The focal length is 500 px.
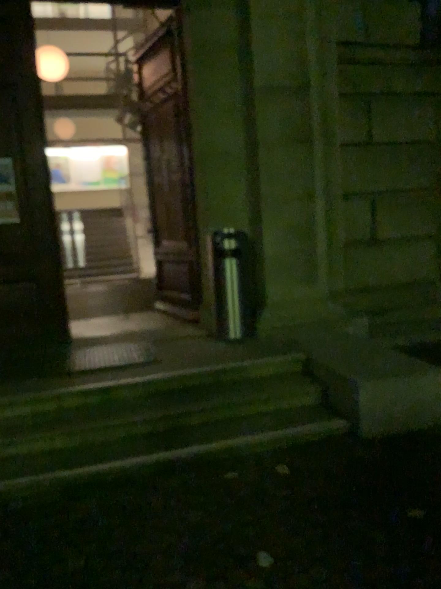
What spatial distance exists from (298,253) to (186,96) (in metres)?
1.85

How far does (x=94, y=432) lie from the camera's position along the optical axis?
11.1 ft

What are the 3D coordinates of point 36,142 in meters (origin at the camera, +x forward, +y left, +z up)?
(4.89, 1.79, 1.42)

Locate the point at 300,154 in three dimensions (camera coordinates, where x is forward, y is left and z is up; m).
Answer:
(4.77, -0.78, 1.28)

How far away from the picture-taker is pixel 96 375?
12.8 feet

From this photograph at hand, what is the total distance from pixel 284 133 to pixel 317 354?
210 centimetres

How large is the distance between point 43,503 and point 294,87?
3.97 m

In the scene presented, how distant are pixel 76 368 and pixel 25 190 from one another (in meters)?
1.91

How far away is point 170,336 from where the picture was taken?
473 centimetres

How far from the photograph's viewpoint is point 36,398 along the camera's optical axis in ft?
11.7

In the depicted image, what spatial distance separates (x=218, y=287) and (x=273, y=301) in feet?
1.94

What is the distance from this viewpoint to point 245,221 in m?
4.99

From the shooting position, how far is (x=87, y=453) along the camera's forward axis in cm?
321

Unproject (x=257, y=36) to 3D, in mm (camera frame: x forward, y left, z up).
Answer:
(4570, -346, 2298)

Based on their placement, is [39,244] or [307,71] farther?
[39,244]

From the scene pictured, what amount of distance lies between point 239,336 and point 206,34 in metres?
2.84

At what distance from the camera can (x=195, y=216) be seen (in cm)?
493

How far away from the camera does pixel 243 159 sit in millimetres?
4926

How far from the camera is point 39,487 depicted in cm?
295
